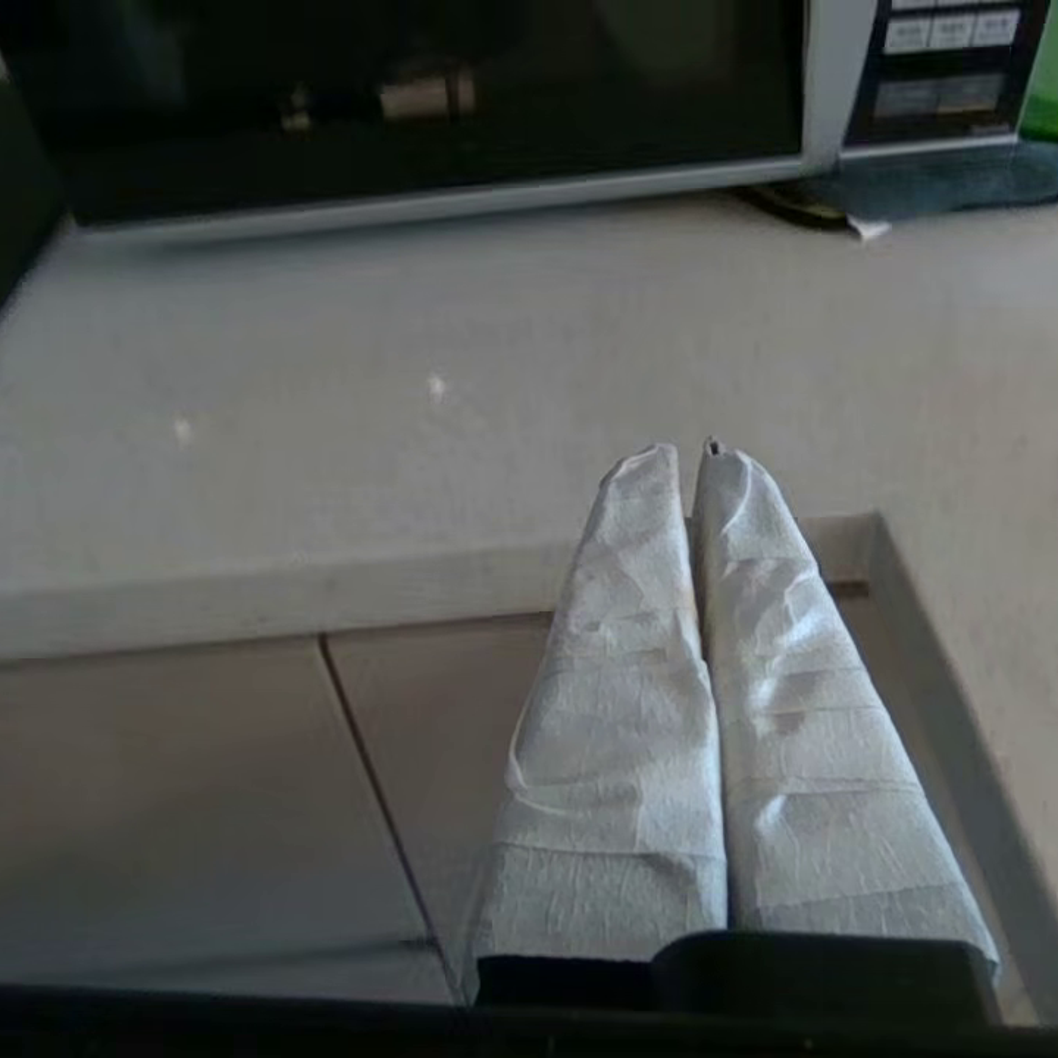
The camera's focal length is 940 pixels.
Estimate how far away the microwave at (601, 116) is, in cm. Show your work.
Physical span: about 46.9 cm
Opposite edges: (30, 116), (1017, 116)
Span in the image = 1017 - 30 = 987 px
Distance = focal length * physical span / span in the image = 940 * 46.9 / 987 = 44.7 cm
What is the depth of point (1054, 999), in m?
0.238
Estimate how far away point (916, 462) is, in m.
0.351
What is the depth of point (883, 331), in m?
0.411
